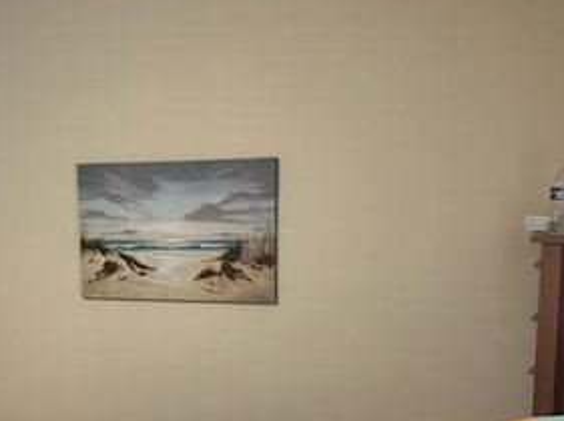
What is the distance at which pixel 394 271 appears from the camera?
3510mm

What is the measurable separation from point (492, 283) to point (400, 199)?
0.46 m

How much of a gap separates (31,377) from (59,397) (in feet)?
0.52

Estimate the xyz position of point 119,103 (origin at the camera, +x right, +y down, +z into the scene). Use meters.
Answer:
(-0.68, -0.45, 3.75)

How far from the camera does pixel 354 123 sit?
3.55m

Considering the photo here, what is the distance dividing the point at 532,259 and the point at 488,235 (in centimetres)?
17

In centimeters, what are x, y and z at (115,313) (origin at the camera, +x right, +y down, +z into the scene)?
(-71, 44, 376)

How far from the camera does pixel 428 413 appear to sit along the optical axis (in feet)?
11.5

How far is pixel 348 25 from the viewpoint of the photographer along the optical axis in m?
3.54

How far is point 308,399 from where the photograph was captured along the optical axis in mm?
3596

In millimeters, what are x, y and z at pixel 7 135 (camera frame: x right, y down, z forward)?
(-1197, -332, 3851)

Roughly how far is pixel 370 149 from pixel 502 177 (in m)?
0.49

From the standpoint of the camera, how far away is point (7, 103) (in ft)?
12.6

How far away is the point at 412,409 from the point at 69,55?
6.62 feet

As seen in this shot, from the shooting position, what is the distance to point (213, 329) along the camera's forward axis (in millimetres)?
3671

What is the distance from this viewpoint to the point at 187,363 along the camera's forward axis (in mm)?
3702

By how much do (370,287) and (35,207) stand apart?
4.83 feet

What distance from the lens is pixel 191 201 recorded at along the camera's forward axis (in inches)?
144
